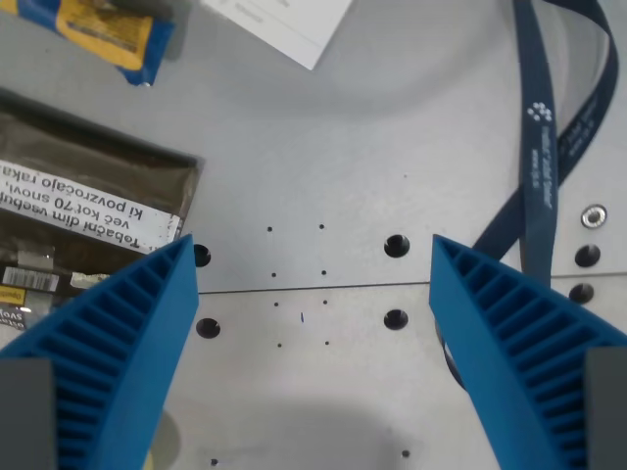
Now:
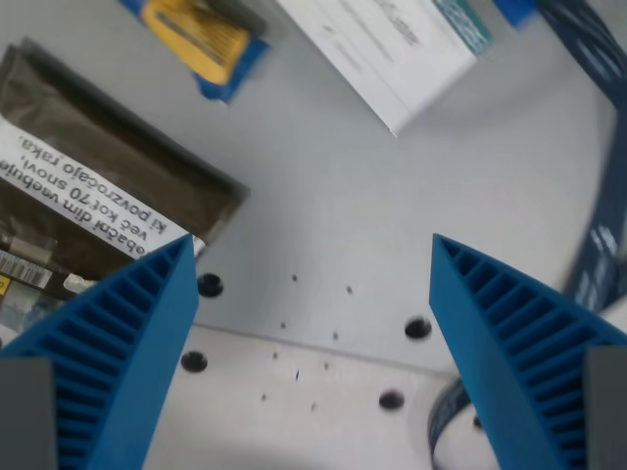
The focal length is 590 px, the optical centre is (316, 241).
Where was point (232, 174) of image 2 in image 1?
[184, 149]
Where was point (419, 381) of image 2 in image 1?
[414, 295]
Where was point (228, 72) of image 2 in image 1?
[142, 57]
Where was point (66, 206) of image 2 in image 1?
[55, 216]
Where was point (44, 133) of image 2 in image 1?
[16, 157]
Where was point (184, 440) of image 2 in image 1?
[223, 402]
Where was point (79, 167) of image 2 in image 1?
[55, 179]
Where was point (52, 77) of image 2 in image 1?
[8, 107]
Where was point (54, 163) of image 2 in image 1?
[33, 181]
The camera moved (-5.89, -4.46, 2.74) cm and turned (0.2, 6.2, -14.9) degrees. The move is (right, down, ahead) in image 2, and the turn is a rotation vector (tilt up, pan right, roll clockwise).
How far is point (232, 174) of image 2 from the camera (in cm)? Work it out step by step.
Match in image 1: (184, 149)
Lens distortion: small
With the camera's turn undone = (184, 149) rotated by (-0.2, -6.2, 14.9) degrees = (145, 108)
Parallax in x = 145 − 232 = -87 px
Pixels from centre = 145 − 316 = -171 px
Depth = (focal length × move right − pixels from centre × move ahead) / parallax = (590 × (-5.89) − (-171) × 2.74) / (-87) = (-3475.1 − (-468.54)) / (-87) = -3006.56 / (-87) = 34.6 cm
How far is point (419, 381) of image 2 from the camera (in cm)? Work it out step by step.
Match in image 1: (414, 295)
Lens distortion: small
With the camera's turn undone = (414, 295) rotated by (-0.2, -6.2, 14.9) degrees = (333, 311)
Parallax in x = 333 − 419 = -86 px
Pixels from centre = 333 − 316 = 17 px
Depth = (focal length × move right − pixels from centre × move ahead) / parallax = (590 × (-5.89) − 17 × 2.74) / (-86) = (-3475.1 − 46.58) / (-86) = -3521.68 / (-86) = 40.9 cm
